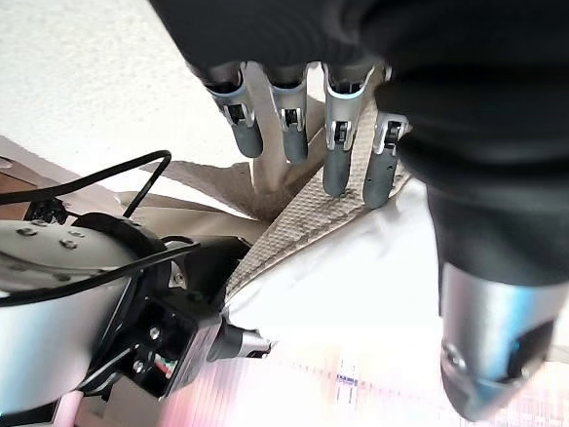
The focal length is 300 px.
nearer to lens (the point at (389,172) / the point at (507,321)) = point at (507,321)
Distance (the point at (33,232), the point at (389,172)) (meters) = 0.149
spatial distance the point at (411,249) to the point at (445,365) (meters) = 0.085
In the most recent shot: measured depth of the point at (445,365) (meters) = 0.086
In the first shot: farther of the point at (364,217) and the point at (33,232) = point at (364,217)
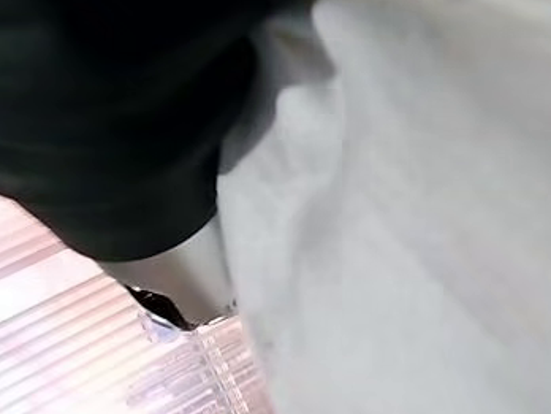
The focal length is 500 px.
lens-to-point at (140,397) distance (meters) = 1.354
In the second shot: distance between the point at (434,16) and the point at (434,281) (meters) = 0.043
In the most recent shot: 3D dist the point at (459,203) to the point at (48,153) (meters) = 0.066
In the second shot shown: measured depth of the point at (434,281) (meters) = 0.084
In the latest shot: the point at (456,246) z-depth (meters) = 0.082
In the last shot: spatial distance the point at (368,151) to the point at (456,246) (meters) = 0.022
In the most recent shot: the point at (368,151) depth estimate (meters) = 0.083
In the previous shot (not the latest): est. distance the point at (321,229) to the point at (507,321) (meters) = 0.108
